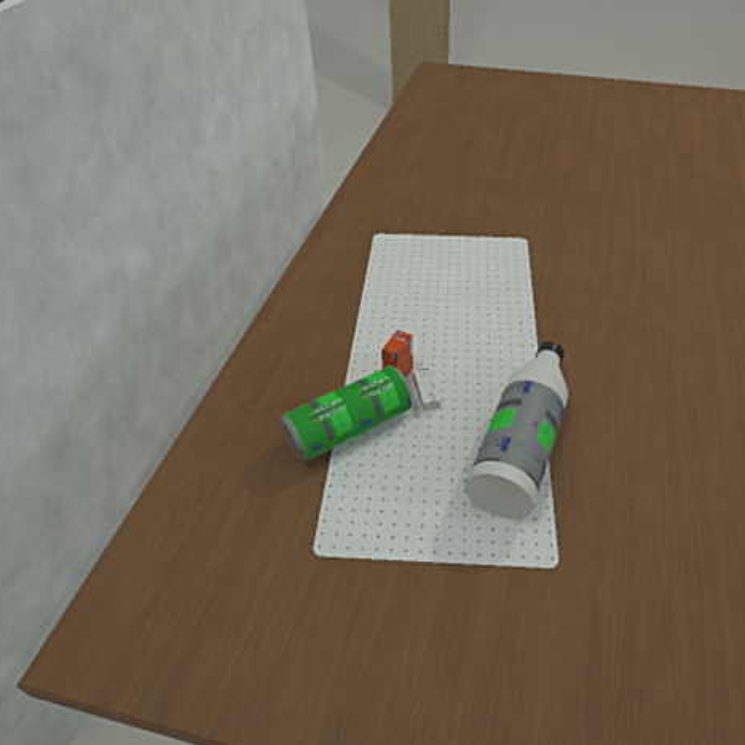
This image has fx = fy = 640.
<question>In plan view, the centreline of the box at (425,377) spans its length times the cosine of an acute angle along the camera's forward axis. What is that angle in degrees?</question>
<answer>7</answer>
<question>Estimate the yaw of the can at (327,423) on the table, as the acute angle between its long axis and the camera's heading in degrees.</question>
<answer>63</answer>
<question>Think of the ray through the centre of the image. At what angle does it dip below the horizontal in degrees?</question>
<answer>46</answer>
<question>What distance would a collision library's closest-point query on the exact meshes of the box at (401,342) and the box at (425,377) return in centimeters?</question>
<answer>0.7</answer>
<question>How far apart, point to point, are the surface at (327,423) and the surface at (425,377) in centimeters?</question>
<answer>14.0</answer>
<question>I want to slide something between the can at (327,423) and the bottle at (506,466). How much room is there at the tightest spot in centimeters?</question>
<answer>8.8</answer>
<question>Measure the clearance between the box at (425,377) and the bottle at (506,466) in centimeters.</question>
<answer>6.7</answer>
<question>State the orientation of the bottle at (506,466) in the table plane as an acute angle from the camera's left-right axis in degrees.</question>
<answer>65</answer>
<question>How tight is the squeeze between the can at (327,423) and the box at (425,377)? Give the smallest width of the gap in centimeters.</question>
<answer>1.3</answer>
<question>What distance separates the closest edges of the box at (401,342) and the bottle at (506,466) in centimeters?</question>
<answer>11.7</answer>
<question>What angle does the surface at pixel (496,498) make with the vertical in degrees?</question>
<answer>0</answer>
